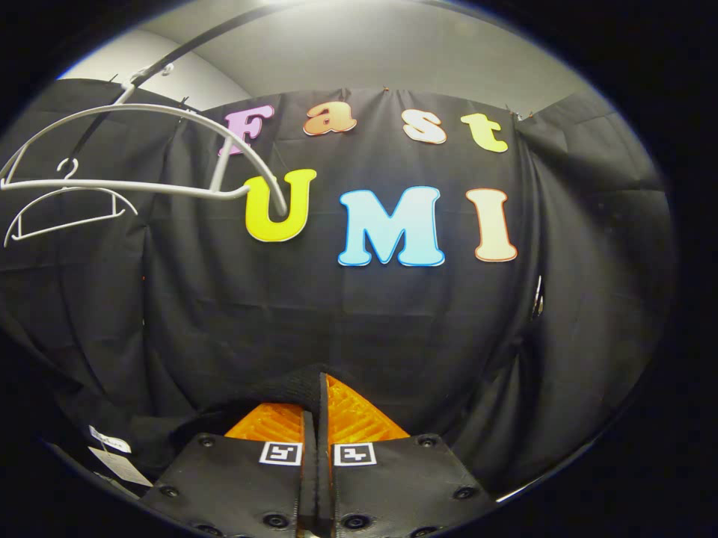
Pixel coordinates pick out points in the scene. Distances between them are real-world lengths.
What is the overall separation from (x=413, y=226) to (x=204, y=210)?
2.697 feet

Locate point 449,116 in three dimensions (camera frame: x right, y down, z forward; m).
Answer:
(0.438, -0.753, 0.790)

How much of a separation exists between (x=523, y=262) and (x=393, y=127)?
0.753m

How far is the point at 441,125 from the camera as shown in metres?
0.787

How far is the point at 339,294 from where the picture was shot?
0.777m

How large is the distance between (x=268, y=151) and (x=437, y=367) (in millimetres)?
1153

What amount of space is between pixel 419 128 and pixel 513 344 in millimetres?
970

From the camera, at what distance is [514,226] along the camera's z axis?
715 mm

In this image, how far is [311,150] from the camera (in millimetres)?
822

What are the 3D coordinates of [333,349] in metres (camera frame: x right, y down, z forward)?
(-0.079, 0.312, 0.772)

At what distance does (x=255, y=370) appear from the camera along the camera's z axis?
0.788m

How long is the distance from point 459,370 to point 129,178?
1.668 m

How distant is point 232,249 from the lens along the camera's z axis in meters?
0.808

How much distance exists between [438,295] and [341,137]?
0.762 m

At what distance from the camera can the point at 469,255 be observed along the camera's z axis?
28.99 inches

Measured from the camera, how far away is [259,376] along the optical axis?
0.786m

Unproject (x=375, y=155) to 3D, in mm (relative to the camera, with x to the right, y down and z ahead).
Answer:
(79, -478, 796)

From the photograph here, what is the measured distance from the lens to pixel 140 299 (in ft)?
2.493
